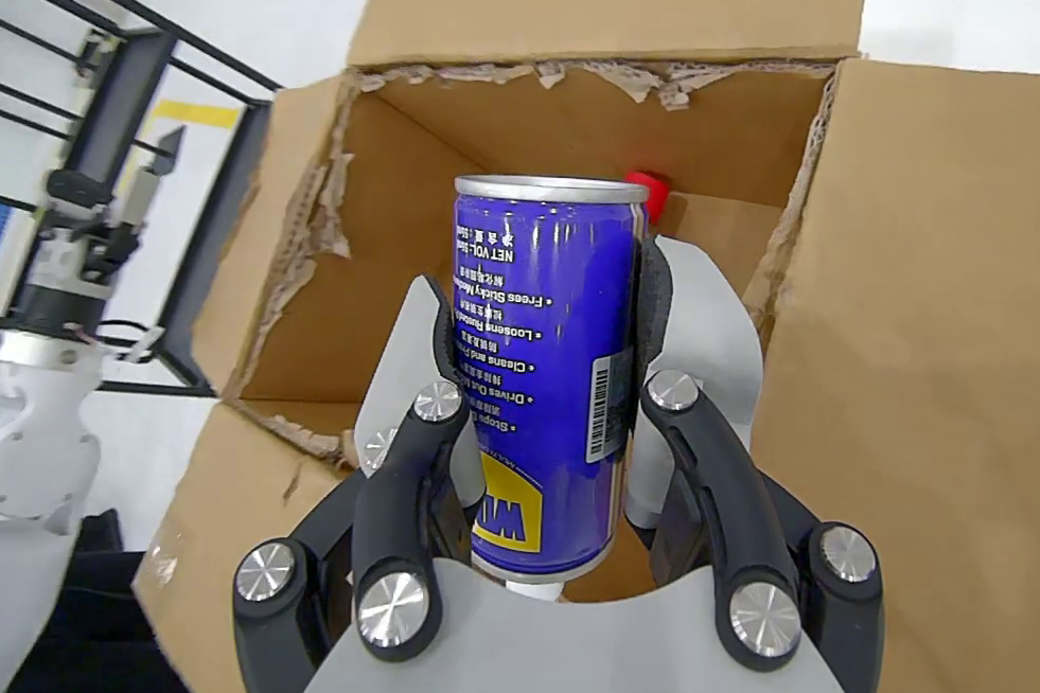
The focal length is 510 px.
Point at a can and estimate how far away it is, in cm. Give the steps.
Location: (546, 371)
Edges: (536, 579), (550, 177)
Apparent size = √((550 - 536)² + (579 - 177)²) = 402 px
Actual size ≈ 8.6 cm
Depth = focal length × actual size / apparent size = 510 × 8.6 / 402 = 10.9 cm
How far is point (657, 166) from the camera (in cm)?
32.6
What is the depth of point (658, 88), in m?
0.23
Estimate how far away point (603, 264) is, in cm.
10.2
